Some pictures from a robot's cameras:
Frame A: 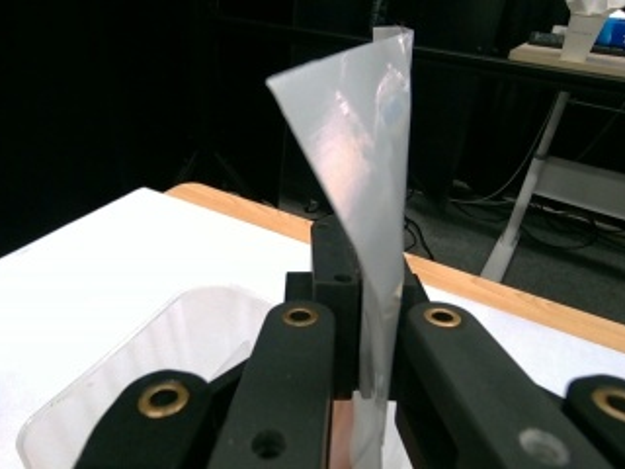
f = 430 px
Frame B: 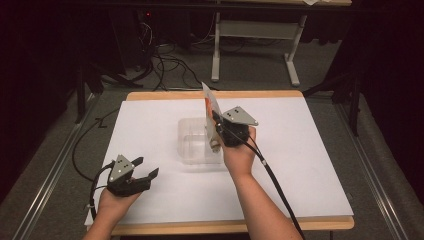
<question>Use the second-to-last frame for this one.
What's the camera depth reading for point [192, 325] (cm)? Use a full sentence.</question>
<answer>The depth of point [192, 325] is 25.4 cm.</answer>
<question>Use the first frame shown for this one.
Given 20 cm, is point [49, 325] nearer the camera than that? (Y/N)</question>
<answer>N</answer>
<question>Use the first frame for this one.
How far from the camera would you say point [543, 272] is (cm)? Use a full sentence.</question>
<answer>Point [543, 272] lies at roughly 152.4 cm from the camera.</answer>
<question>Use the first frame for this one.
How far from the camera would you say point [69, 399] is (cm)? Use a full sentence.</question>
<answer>The distance from the camera to point [69, 399] is 19.2 cm.</answer>
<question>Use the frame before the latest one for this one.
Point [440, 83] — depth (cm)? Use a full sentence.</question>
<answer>From where the picture was taken, point [440, 83] is about 146.1 cm away.</answer>
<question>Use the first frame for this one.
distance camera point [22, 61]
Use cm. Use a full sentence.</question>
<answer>The depth at point [22, 61] is 92.7 cm.</answer>
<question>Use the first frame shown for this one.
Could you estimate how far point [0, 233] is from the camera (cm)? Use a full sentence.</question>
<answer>Measured from the camera, point [0, 233] is 98.4 cm away.</answer>
